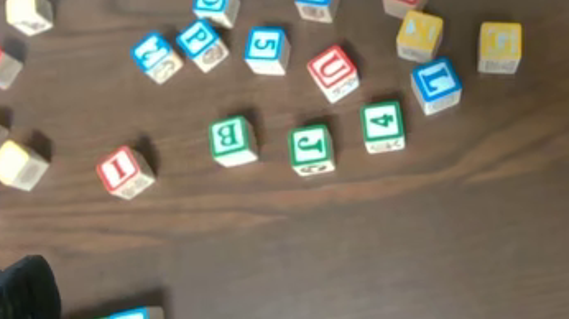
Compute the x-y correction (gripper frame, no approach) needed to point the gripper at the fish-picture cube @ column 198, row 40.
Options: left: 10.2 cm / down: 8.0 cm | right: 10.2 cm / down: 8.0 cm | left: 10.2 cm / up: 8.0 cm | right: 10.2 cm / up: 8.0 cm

left: 10.2 cm / down: 8.0 cm

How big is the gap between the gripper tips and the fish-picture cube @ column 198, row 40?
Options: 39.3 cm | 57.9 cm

39.3 cm

